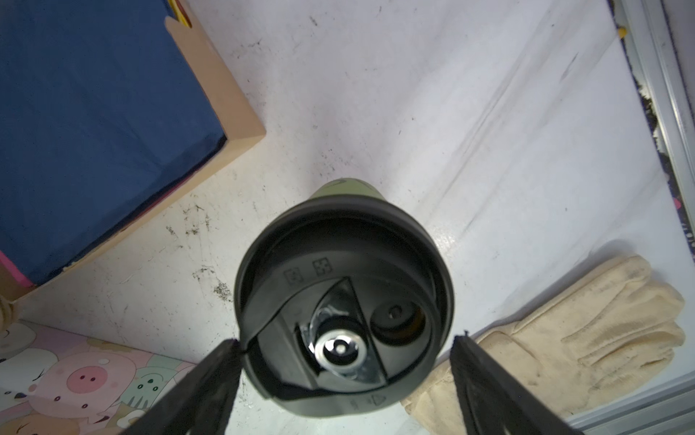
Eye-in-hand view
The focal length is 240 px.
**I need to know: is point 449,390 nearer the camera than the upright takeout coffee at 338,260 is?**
No.

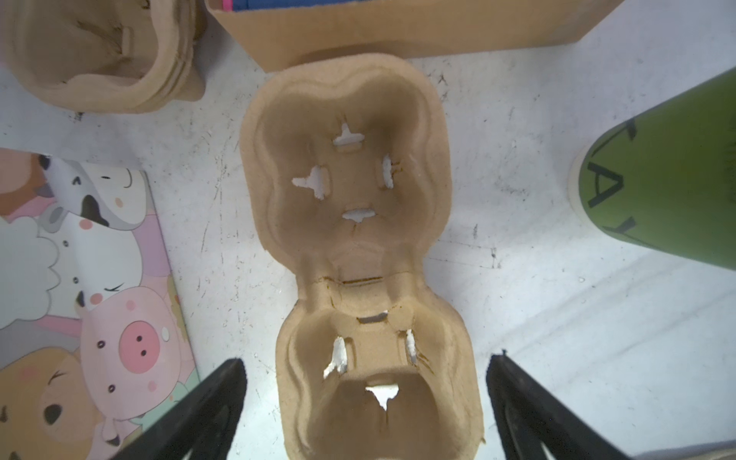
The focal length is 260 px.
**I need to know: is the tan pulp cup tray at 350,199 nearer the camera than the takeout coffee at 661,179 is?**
No.

